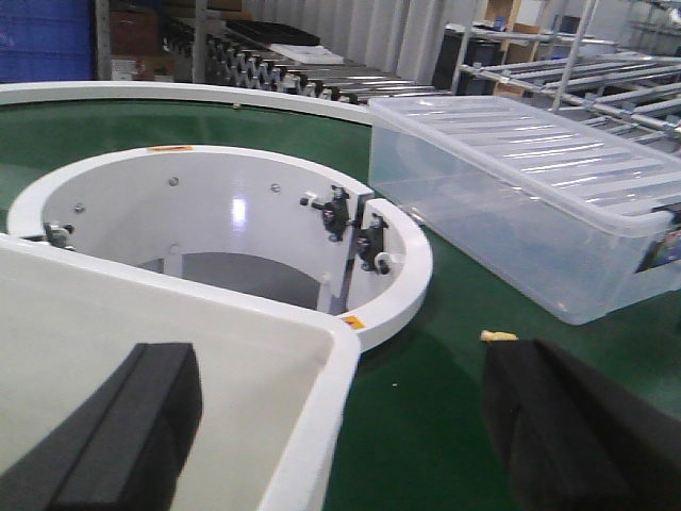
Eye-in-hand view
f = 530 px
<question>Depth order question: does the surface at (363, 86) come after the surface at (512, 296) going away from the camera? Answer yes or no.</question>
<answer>yes</answer>
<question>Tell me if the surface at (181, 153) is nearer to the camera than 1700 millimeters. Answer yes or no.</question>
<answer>yes</answer>
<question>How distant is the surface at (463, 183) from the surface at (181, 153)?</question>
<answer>549 millimeters</answer>
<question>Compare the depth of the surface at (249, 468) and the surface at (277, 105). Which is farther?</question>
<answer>the surface at (277, 105)</answer>
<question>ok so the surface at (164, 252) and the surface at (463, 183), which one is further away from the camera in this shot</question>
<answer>the surface at (164, 252)</answer>
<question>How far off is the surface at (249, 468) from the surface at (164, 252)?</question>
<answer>851 millimeters</answer>
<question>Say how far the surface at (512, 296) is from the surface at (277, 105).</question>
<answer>1035 millimeters</answer>
